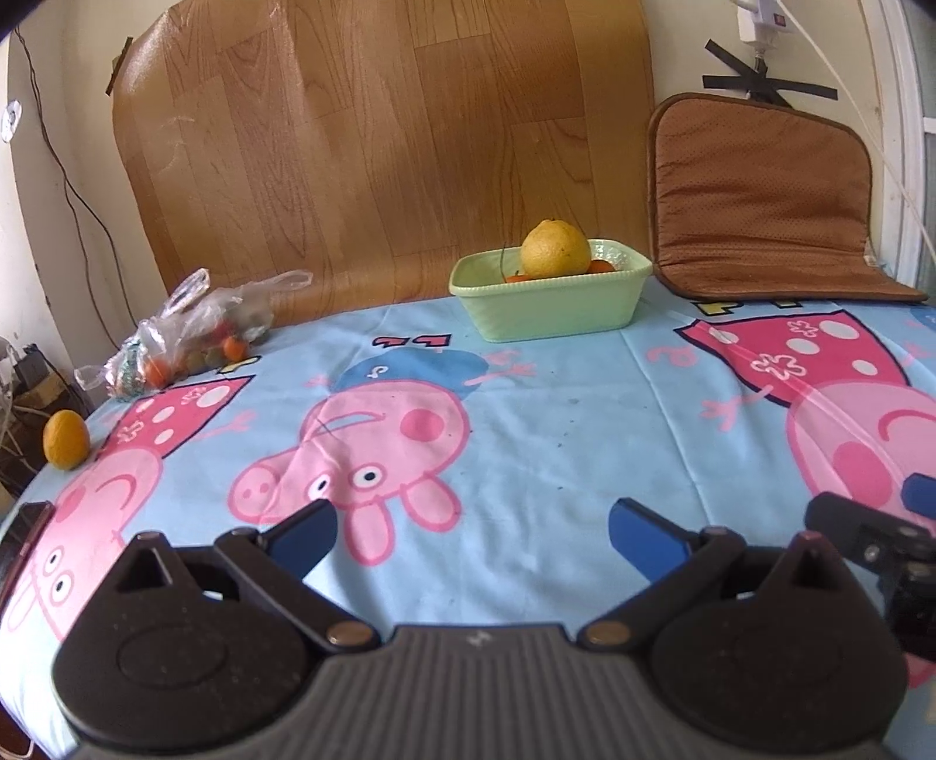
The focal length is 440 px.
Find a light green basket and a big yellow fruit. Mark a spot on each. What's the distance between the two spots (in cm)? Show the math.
Light green basket: at (554, 307), depth ≈ 33.8 cm
Big yellow fruit: at (554, 249), depth ≈ 35.9 cm
Gap in the image plane ≈ 5.8 cm
Depth gap = 35.9 − 33.8 = 2.1 cm
Straight-line distance = √(gap in the image plane² + depth gap²) = √(5.8² + 2.1²) = 6.2 cm
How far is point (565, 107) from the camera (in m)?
0.41
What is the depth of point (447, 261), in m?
0.54
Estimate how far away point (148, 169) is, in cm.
45.5
